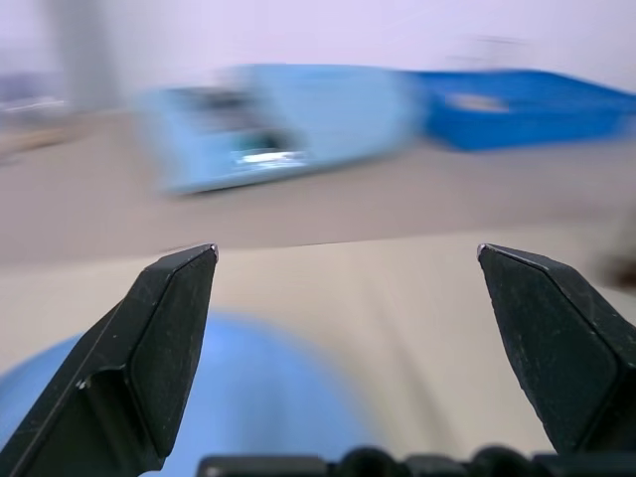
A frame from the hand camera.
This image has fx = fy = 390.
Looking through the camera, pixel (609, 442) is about 6.2 cm away.
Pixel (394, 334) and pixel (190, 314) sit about 18.8 cm from each other.
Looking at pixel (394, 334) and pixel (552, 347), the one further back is pixel (394, 334).
